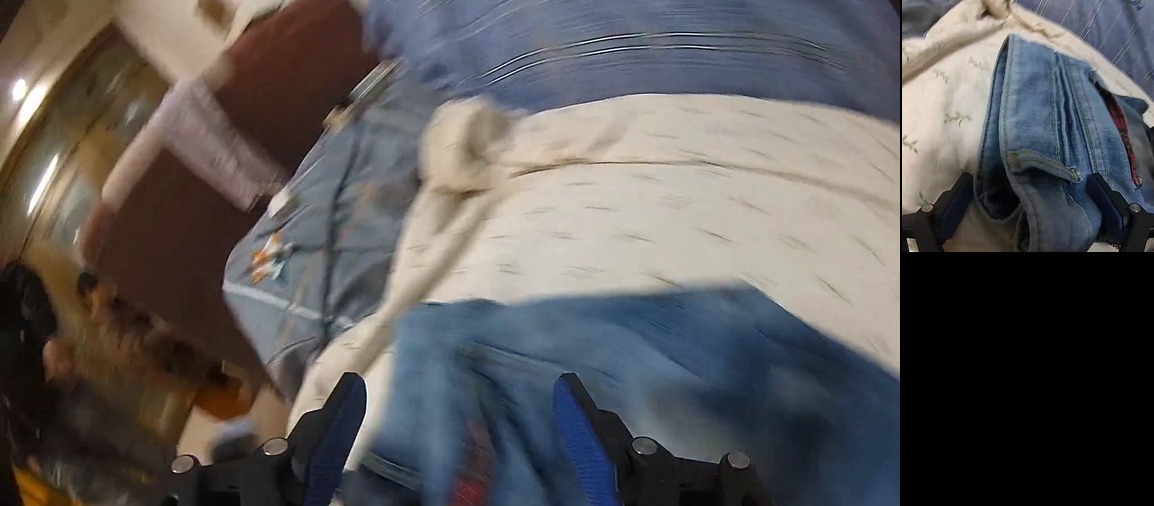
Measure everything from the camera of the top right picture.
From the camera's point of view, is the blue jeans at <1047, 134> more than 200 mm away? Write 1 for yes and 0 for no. 0
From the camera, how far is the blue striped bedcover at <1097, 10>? 369 mm
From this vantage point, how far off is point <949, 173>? 104 mm
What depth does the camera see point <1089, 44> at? 430 mm
